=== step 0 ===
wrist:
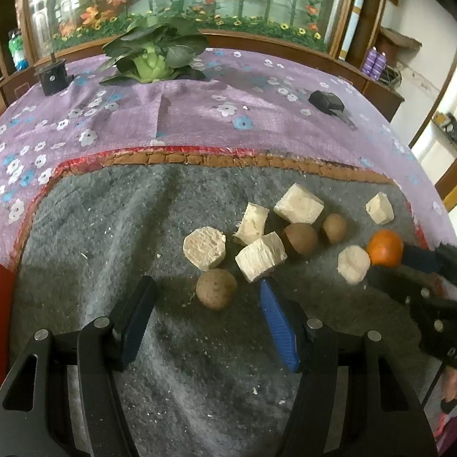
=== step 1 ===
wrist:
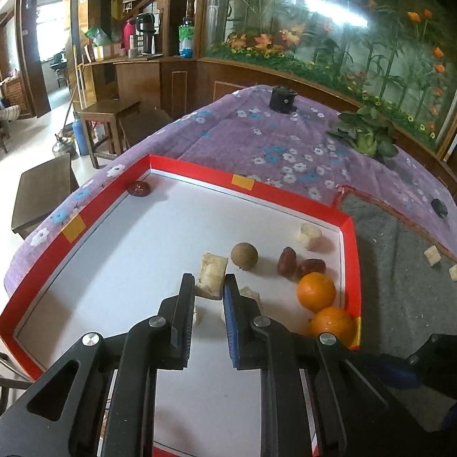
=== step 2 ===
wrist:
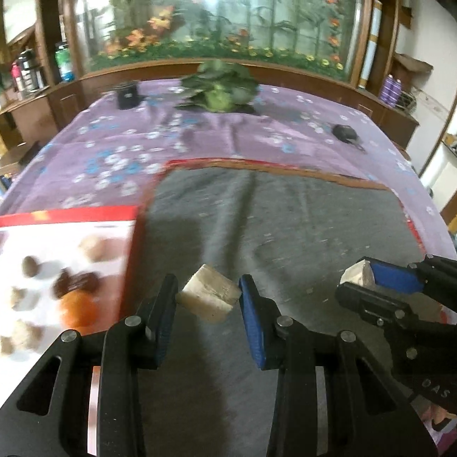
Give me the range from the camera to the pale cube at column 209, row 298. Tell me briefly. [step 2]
Depth: 100 millimeters.
